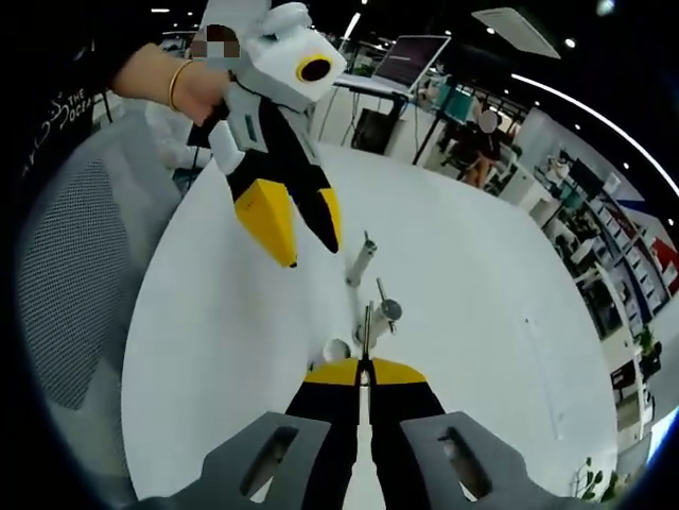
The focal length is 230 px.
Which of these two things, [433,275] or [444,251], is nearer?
[433,275]

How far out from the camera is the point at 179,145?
20.90 inches

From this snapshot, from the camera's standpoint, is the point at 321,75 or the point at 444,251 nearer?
the point at 321,75

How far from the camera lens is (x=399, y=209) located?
15.48 inches

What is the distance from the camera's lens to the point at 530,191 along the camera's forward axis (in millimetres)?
2374

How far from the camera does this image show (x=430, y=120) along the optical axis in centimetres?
170.3

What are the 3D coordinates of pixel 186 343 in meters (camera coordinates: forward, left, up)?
(0.153, 0.154, -0.077)

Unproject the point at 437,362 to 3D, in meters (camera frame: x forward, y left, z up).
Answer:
(0.221, -0.095, -0.116)

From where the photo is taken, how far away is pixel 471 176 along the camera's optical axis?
6.470ft

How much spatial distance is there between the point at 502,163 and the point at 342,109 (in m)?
2.787

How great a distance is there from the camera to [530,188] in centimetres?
233.5

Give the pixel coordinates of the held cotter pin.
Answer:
[366, 330]

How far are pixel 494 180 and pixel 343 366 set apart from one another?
12.790 feet

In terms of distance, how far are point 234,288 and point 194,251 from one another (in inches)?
2.97

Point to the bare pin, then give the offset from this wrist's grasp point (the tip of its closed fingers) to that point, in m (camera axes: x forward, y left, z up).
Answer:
[338, 349], offset (0.014, 0.014, 0.003)

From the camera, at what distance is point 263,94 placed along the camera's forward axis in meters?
0.120

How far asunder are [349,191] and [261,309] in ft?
0.844

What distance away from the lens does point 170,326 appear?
155mm

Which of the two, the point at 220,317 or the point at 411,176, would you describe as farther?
the point at 411,176
